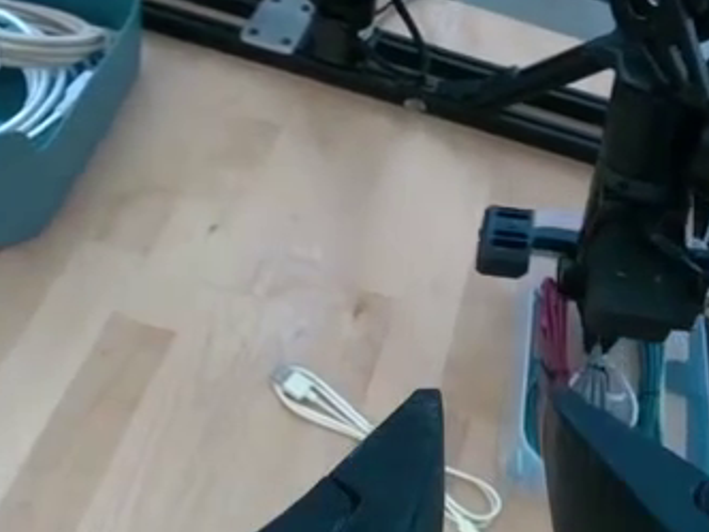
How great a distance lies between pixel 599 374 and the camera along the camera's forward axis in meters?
0.47

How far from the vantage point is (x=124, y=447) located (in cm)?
44.8

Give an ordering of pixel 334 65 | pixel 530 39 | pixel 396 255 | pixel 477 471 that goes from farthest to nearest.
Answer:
pixel 530 39, pixel 334 65, pixel 396 255, pixel 477 471

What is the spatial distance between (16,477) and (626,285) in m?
0.38

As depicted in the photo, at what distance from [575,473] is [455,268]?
0.47 metres

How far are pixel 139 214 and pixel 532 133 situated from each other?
13.79 inches

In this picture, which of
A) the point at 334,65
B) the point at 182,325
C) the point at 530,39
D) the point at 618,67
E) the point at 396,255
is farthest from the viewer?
the point at 530,39

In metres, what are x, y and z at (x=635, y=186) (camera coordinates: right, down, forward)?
(0.154, -0.043, 0.366)

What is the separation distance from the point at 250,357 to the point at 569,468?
0.42 metres

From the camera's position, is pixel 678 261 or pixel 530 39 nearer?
pixel 678 261

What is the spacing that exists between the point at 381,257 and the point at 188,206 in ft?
0.51

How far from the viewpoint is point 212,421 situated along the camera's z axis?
46.2cm

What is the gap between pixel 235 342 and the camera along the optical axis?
497mm

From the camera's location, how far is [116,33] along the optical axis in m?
0.60

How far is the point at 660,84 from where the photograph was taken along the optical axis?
1.084 feet

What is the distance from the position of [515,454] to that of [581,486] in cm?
39.6

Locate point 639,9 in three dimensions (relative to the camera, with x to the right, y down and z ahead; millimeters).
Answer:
(133, -120, 313)

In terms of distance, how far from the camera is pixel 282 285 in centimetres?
52.8

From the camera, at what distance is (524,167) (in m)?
0.62

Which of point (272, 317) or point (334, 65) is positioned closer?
point (272, 317)

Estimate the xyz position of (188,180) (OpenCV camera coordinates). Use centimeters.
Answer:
(-13.1, -6.8, 57.7)

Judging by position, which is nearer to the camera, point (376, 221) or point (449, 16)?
point (376, 221)

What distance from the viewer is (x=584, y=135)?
0.64 meters
